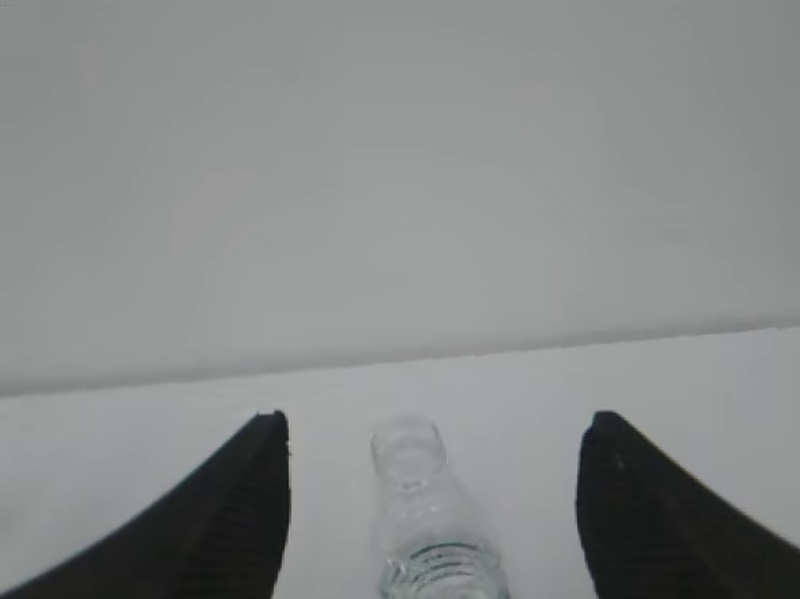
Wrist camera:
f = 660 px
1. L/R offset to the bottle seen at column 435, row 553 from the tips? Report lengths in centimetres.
Right by 0.4 centimeters
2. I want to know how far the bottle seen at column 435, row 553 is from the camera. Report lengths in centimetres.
28.5 centimeters
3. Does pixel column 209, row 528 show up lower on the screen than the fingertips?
Yes
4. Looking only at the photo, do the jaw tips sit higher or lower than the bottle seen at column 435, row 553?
Higher
